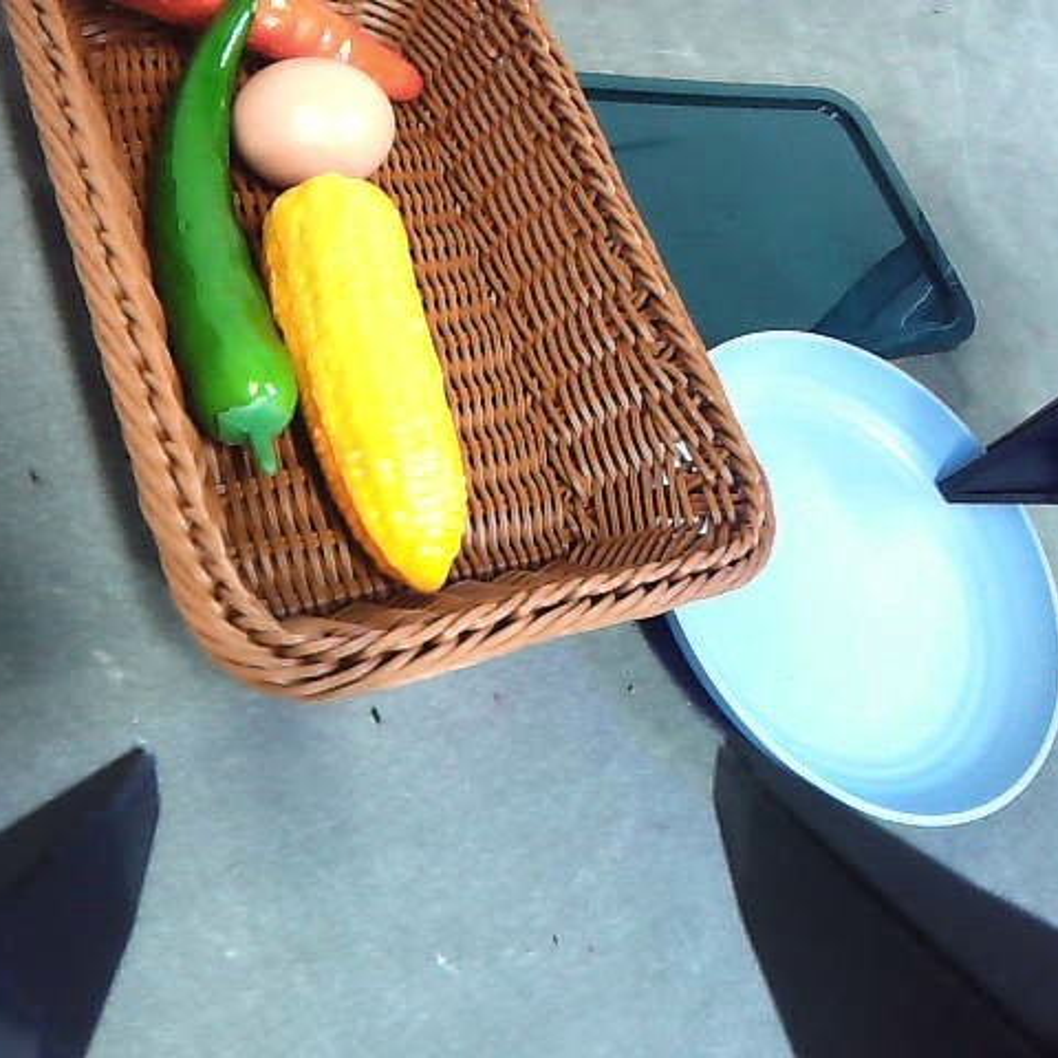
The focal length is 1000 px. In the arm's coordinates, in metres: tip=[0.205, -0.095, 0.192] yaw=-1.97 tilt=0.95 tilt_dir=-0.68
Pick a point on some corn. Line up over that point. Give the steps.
Corn: pixel (347, 303)
Where the gripper would land: (206, 967)
Gap right in the picture ~ 0.011 m
Gap up in the picture ~ 0.177 m
Picture right, in the arm's axes = (cos(yaw), sin(yaw)) = (cos(-1.97), sin(-1.97)) = (-0.389, -0.921)
Picture up, in the arm's axes = (-sin(yaw), cos(yaw)) = (0.921, -0.389)
Move = gap right * picture right + gap up * picture up = 0.011 * (-0.389, -0.921) + 0.177 * (0.921, -0.389) = (0.159, -0.079) m
Target = tip + move = (0.205, -0.095) + (0.159, -0.079) = (0.364, -0.174) m
Length of the move = sqrt(0.159**2 + (-0.079)**2) = 0.178 m
Lined up before moving (within 0.02 m)? 0.178 >= 0.02, so no
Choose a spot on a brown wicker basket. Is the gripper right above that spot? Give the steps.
Brown wicker basket: pixel (622, 505)
Where the gripper would land: (206, 967)
Gap right in the picture ~ 0.125 m
Gap up in the picture ~ 0.151 m
Picture right, in the arm's axes = (cos(yaw), sin(yaw)) = (cos(-1.97), sin(-1.97)) = (-0.389, -0.921)
Picture up, in the arm's axes = (-sin(yaw), cos(yaw)) = (0.921, -0.389)
Move = gap right * picture right + gap up * picture up = 0.125 * (-0.389, -0.921) + 0.151 * (0.921, -0.389) = (0.090, -0.174) m
Target = tip + move = (0.205, -0.095) + (0.090, -0.174) = (0.295, -0.269) m
Length of the move = sqrt(0.090**2 + (-0.174)**2) = 0.196 m
Lined up (within 0.02 m)? 0.196 >= 0.02, so no
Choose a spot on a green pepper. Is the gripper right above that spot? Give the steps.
Green pepper: pixel (230, 351)
Where the gripper would land: (206, 967)
Gap right in the picture ~ -0.020 m (measured parallel to the ground, though from here the point appears right of the landing spot)
Gap up in the picture ~ 0.159 m
Picture right, in the arm's axes = (cos(yaw), sin(yaw)) = (cos(-1.97), sin(-1.97)) = (-0.389, -0.921)
Picture up, in the arm's axes = (-sin(yaw), cos(yaw)) = (0.921, -0.389)
Move = gap right * picture right + gap up * picture up = -0.020 * (-0.389, -0.921) + 0.159 * (0.921, -0.389) = (0.154, -0.043) m
Target = tip + move = (0.205, -0.095) + (0.154, -0.043) = (0.359, -0.138) m
Length of the move = sqrt(0.154**2 + (-0.043)**2) = 0.160 m
Lined up (within 0.02 m)? 0.160 >= 0.02, so no
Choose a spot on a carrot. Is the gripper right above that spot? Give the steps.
Carrot: pixel (327, 42)
Where the gripper would land: (206, 967)
Gap right in the picture ~ 0.000 m
Gap up in the picture ~ 0.305 m
Picture right, in the arm's axes = (cos(yaw), sin(yaw)) = (cos(-1.97), sin(-1.97)) = (-0.389, -0.921)
Picture up, in the arm's axes = (-sin(yaw), cos(yaw)) = (0.921, -0.389)
Move = gap right * picture right + gap up * picture up = 0.000 * (-0.389, -0.921) + 0.305 * (0.921, -0.389) = (0.281, -0.119) m
Target = tip + move = (0.205, -0.095) + (0.281, -0.119) = (0.486, -0.214) m
Length of the move = sqrt(0.281**2 + (-0.119)**2) = 0.305 m
Lined up (within 0.02 m)? 0.305 >= 0.02, so no
